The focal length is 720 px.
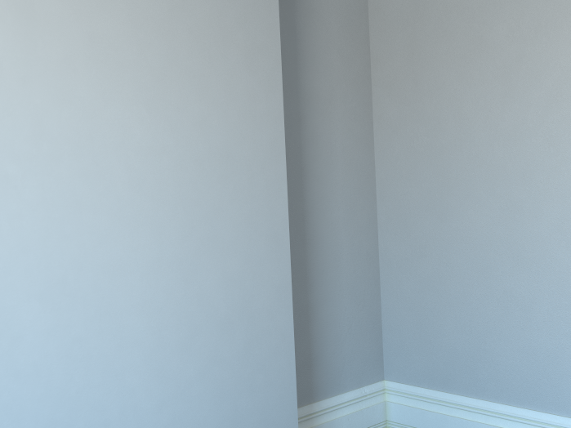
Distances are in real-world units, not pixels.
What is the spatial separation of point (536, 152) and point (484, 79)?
1.47ft

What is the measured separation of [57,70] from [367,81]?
76.2 inches

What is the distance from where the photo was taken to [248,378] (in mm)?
3034

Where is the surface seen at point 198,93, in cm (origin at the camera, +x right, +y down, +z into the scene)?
(-35, -48, 288)

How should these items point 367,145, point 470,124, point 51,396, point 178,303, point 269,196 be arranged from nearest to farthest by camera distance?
1. point 51,396
2. point 178,303
3. point 269,196
4. point 470,124
5. point 367,145

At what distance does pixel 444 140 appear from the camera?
3.65 m

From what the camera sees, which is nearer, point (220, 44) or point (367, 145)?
point (220, 44)

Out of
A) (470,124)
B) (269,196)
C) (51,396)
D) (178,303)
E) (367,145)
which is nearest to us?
(51,396)

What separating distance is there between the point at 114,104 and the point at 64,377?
38.3 inches

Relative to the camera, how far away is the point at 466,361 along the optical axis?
362cm

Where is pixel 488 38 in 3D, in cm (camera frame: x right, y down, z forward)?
(97, -84, 343)

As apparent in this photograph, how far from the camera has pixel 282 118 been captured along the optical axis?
125 inches

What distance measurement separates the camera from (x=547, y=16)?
320 cm

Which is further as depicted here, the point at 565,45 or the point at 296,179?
the point at 296,179

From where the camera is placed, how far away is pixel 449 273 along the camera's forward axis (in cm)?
367

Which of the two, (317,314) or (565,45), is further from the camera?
(317,314)

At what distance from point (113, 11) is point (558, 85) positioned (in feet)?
6.31

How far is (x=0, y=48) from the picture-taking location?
236 cm

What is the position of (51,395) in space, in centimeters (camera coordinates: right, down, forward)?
(-79, 61, 247)

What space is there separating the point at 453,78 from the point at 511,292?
1086 millimetres

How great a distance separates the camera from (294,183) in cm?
360

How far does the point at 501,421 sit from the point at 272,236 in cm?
146

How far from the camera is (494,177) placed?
3447mm
